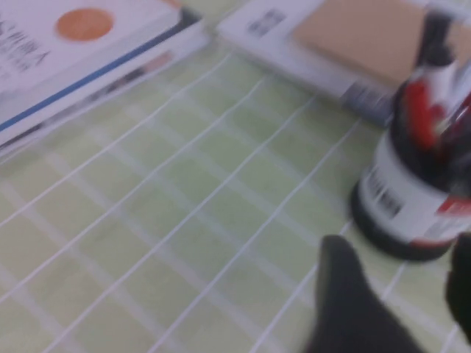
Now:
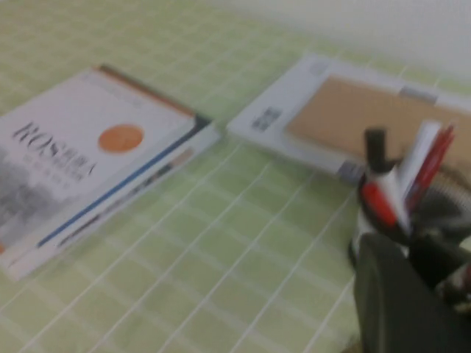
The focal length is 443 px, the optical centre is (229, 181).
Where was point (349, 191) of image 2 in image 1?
[354, 123]
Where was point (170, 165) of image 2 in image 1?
[141, 70]
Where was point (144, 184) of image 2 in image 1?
[106, 91]
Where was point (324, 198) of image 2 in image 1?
[324, 128]
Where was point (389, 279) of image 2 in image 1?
on the gripper
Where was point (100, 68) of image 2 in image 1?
out of view
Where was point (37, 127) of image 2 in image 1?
out of view
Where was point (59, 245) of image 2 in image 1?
out of view
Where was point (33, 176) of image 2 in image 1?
out of view
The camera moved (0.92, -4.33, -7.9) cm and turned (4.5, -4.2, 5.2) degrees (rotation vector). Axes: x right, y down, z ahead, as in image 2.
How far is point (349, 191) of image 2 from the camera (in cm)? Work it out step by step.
Same point in image 1: (354, 123)
Lens distortion: small
Corrected for the turn = (354, 123) rotated by (-4.5, 4.2, -5.2) degrees = (384, 144)
Shift in y = 144 - 191 = -47 px
Pixels from centre = 144 - 181 = -37 px
Depth = (focal length × move down - pixels from centre × move ahead) / shift = (443 × (-4.33) - (-37) × (-7.9)) / (-47) = (-1918.19 - 292.3) / (-47) = -2210.49 / (-47) = 47.0 cm
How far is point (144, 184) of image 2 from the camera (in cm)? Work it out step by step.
Same point in image 1: (106, 91)
Lens distortion: small
Corrected for the turn = (106, 91) rotated by (-4.5, 4.2, -5.2) degrees = (136, 138)
Shift in y = 138 - 184 = -46 px
Pixels from centre = 138 - 181 = -43 px
Depth = (focal length × move down - pixels from centre × move ahead) / shift = (443 × (-4.33) - (-43) × (-7.9)) / (-46) = (-1918.19 - 339.7) / (-46) = -2257.89 / (-46) = 49.1 cm
